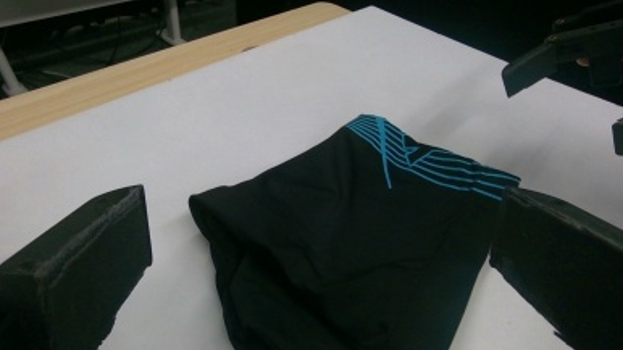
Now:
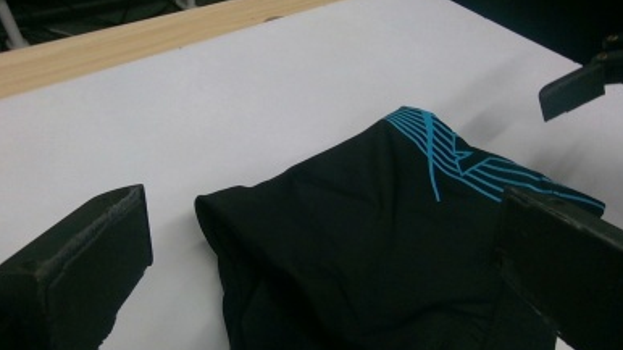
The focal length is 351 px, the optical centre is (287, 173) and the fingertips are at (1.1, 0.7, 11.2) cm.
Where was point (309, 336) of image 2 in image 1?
[283, 293]
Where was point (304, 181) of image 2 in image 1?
[277, 179]
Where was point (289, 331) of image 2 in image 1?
[267, 290]
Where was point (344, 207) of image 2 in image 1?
[310, 196]
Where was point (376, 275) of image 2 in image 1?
[336, 245]
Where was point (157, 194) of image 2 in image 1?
[157, 200]
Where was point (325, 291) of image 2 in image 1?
[294, 258]
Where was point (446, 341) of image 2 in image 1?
[388, 286]
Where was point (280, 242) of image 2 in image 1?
[257, 224]
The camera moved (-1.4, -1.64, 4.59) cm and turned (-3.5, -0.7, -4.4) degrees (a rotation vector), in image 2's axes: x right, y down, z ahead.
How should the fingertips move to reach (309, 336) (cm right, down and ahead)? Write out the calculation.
Match in image 1: (283, 293)
Lens distortion: small
Without the rotation = (283, 293) rotated by (3.5, 0.7, 4.4) degrees = (279, 269)
Disparity in y = 269 - 336 = -67 px
Pixels from centre = 269 - 173 = 96 px
Depth = (focal length * move down - pixels from centre * move ahead) / disparity = (351 * (-1.64) - 96 * 4.59) / (-67) = (-575.64 - 440.64) / (-67) = -1016.28 / (-67) = 15.2 cm
Right of the camera = (x - centre x) * depth / focal length = (309 - 287) * 15.2 / 351 = 1.0 cm
Down from the camera = (y - centre y) * depth / focal length = (336 - 173) * 15.2 / 351 = 7.1 cm
Offset = (right, down, depth) - fingertips = (1.0, 7.1, 15.2) - (1.1, 0.7, 11.2) = (-0.1, 6.4, 4.0) cm
Between the fingers? no
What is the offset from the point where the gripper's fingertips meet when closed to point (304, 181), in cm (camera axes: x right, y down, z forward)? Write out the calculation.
Match in image 1: (277, 179)
Lens distortion: small
Without the rotation = (277, 179) rotated by (3.5, 0.7, 4.4) degrees = (282, 157)
Disparity in y = 157 - 181 = -24 px
Pixels from centre = 157 - 173 = -16 px
Depth = (focal length * move down - pixels from centre * move ahead) / disparity = (351 * (-1.64) - (-16) * 4.59) / (-24) = (-575.64 - (-73.44)) / (-24) = -502.2 / (-24) = 20.9 cm
Right of the camera = (x - centre x) * depth / focal length = (304 - 287) * 20.9 / 351 = 1.0 cm
Down from the camera = (y - centre y) * depth / focal length = (181 - 173) * 20.9 / 351 = 0.5 cm
Offset = (right, down, depth) - fingertips = (1.0, 0.5, 20.9) - (1.1, 0.7, 11.2) = (-0.1, -0.2, 9.7) cm
Between the fingers? no
